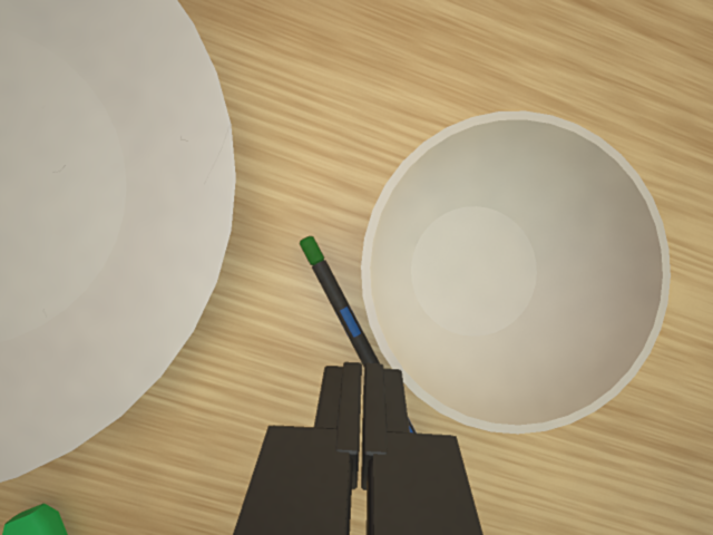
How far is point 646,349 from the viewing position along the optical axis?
0.11m

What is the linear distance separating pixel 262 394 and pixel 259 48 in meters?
0.16

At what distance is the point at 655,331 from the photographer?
0.11 m

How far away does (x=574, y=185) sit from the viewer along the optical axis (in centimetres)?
12.6

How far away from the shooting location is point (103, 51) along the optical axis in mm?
127

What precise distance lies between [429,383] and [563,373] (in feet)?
0.18

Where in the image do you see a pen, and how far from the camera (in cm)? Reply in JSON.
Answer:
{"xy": [340, 303], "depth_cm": 13.5}

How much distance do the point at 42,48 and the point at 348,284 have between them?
0.16 metres

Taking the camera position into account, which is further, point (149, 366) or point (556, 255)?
point (556, 255)

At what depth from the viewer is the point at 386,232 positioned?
122 millimetres

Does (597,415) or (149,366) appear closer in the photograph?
(149,366)

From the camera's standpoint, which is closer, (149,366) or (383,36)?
(149,366)

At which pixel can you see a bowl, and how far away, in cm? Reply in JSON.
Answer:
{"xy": [516, 272], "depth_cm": 14.4}

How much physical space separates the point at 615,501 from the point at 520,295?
0.11 meters

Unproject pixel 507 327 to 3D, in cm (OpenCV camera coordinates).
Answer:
(7.0, 2.8, 14.3)

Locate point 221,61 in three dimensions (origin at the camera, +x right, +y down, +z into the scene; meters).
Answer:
(-0.061, -0.092, 0.139)

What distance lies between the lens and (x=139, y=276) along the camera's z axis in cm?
12.6

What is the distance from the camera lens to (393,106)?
0.474 feet

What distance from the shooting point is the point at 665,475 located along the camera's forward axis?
153 millimetres
